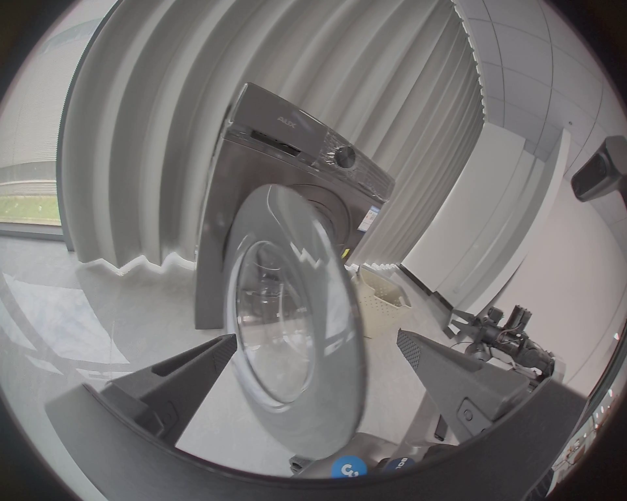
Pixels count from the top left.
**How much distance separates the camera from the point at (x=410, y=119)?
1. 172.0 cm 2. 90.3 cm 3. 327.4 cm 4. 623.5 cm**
2

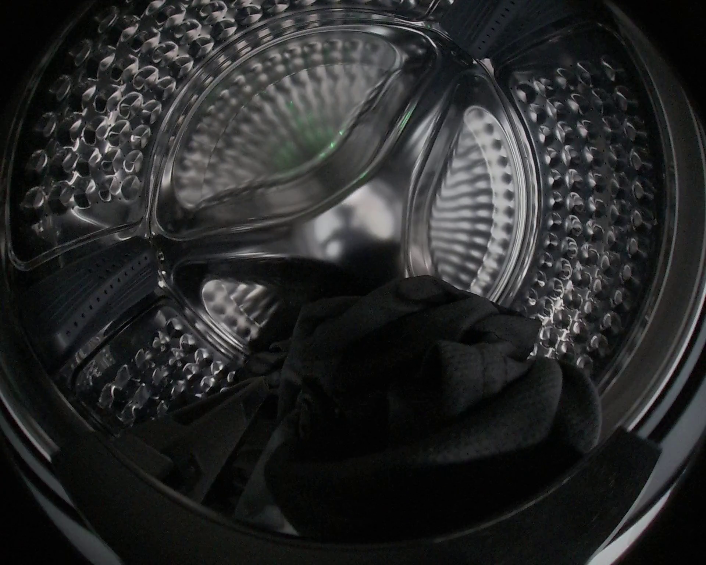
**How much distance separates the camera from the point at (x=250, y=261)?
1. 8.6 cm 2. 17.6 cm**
2

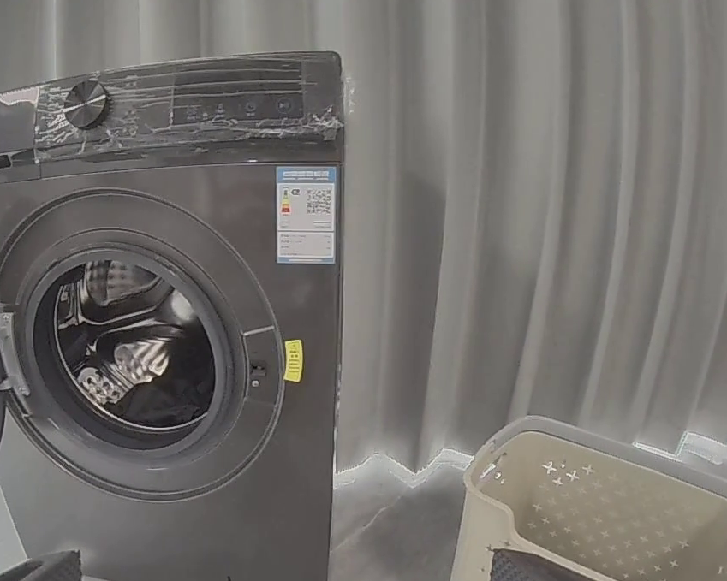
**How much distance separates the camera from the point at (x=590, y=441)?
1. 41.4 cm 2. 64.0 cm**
2

